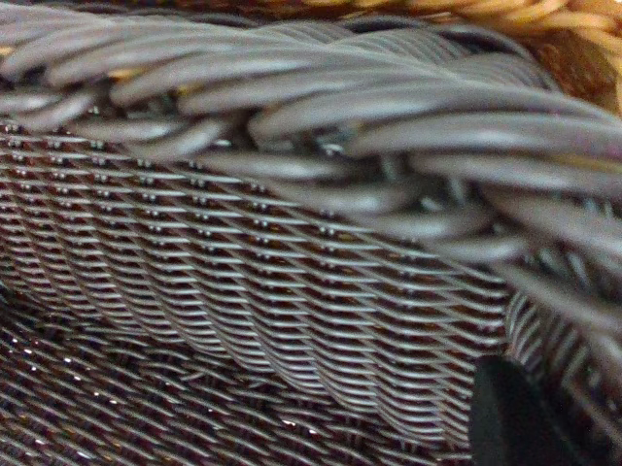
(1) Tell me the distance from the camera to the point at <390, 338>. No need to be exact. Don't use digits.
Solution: Nineteen centimetres.
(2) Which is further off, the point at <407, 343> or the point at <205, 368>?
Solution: The point at <205, 368>.
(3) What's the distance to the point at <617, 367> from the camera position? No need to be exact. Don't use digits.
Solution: Nine centimetres.
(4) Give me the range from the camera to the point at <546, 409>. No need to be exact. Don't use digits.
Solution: Ten centimetres.
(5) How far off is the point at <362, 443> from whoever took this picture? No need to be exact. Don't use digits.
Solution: Twenty-three centimetres.
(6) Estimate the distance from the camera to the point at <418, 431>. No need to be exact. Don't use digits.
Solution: Twenty-two centimetres.
